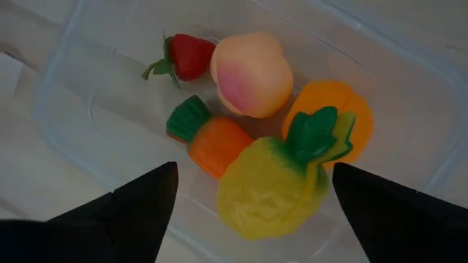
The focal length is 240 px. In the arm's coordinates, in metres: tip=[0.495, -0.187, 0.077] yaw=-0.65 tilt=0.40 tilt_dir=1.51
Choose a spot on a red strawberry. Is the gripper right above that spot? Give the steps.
Red strawberry: at (191, 56)
Where the gripper would land: (257, 174)
Gap right in the picture ≈ -0.048 m
Gap up in the picture ≈ 0.069 m
Picture right, in the arm's axes = (cos(yaw), sin(yaw)) = (cos(-0.65), sin(-0.65)) = (0.796, -0.605)
Picture up, in the arm's axes = (-sin(yaw), cos(yaw)) = (0.605, 0.796)
Move = gap right × picture right + gap up × picture up = -0.048 × (0.796, -0.605) + 0.069 × (0.605, 0.796) = (0.004, 0.084) m
New position = tip + move = (0.495, -0.187) + (0.004, 0.084) = (0.499, -0.103) m
Distance to move = √(0.004² + 0.084²) = 0.084 m
Lined up (within 0.02 m)? 0.084 ≥ 0.02, so no
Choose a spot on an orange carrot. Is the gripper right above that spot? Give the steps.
Orange carrot: at (219, 142)
Where the gripper would land: (257, 174)
Gap right in the picture ≈ -0.027 m
Gap up in the picture ≈ 0.013 m
Picture right, in the arm's axes = (cos(yaw), sin(yaw)) = (cos(-0.65), sin(-0.65)) = (0.796, -0.605)
Picture up, in the arm's axes = (-sin(yaw), cos(yaw)) = (0.605, 0.796)
Move = gap right × picture right + gap up × picture up = -0.027 × (0.796, -0.605) + 0.013 × (0.605, 0.796) = (-0.014, 0.027) m
New position = tip + move = (0.495, -0.187) + (-0.014, 0.027) = (0.481, -0.160) m
Distance to move = √((-0.014)² + 0.027²) = 0.030 m
Lined up (within 0.02 m)? 0.030 ≥ 0.02, so no
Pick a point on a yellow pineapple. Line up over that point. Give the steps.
Yellow pineapple: at (267, 193)
Where the gripper would land: (257, 174)
Gap right in the picture ≈ 0.005 m
Gap up in the picture ≈ -0.009 m
Picture right, in the arm's axes = (cos(yaw), sin(yaw)) = (cos(-0.65), sin(-0.65)) = (0.796, -0.605)
Picture up, in the arm's axes = (-sin(yaw), cos(yaw)) = (0.605, 0.796)
Move = gap right × picture right + gap up × picture up = 0.005 × (0.796, -0.605) + (-0.009) × (0.605, 0.796) = (-0.001, -0.010) m
New position = tip + move = (0.495, -0.187) + (-0.001, -0.010) = (0.494, -0.197) m
Distance to move = √((-0.001)² + (-0.010)²) = 0.010 m
Lined up before the move (within 0.02 m)? 0.010 < 0.02, so yes
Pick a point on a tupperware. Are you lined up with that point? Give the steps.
Tupperware: at (66, 95)
Where the gripper would land: (257, 174)
Gap right in the picture ≈ -0.170 m
Gap up in the picture ≈ 0.050 m
Picture right, in the arm's axes = (cos(yaw), sin(yaw)) = (cos(-0.65), sin(-0.65)) = (0.796, -0.605)
Picture up, in the arm's axes = (-sin(yaw), cos(yaw)) = (0.605, 0.796)
Move = gap right × picture right + gap up × picture up = -0.170 × (0.796, -0.605) + 0.050 × (0.605, 0.796) = (-0.105, 0.143) m
New position = tip + move = (0.495, -0.187) + (-0.105, 0.143) = (0.390, -0.044) m
Distance to move = √((-0.105)² + 0.143²) = 0.177 m
Lined up (within 0.02 m)? 0.177 ≥ 0.02, so no
